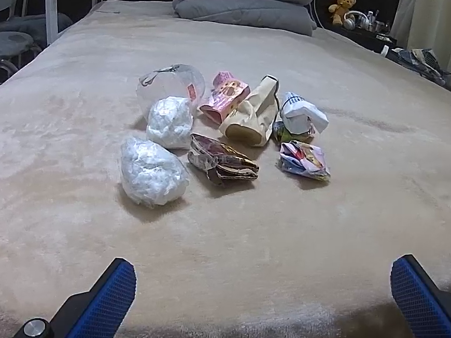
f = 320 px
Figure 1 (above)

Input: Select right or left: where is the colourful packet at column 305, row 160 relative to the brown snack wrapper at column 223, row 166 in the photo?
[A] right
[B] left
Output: [A]
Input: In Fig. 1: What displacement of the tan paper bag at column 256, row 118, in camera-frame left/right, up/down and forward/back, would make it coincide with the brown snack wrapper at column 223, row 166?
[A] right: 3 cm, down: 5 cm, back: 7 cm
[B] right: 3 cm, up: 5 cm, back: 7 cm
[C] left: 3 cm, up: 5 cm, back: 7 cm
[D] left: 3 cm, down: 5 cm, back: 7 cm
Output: [D]
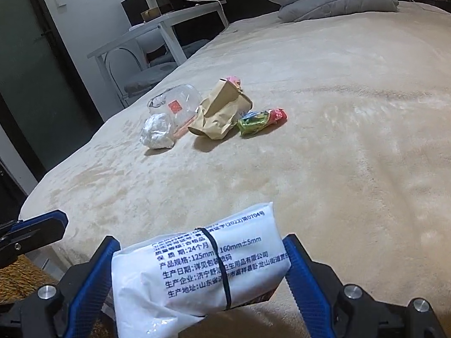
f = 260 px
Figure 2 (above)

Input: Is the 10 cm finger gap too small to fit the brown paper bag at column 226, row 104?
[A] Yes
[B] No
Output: [B]
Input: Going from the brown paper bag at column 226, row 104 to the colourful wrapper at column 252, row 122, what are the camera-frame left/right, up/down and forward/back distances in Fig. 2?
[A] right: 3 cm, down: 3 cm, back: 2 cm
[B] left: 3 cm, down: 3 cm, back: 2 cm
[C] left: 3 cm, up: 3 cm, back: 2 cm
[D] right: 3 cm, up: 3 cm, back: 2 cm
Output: [A]
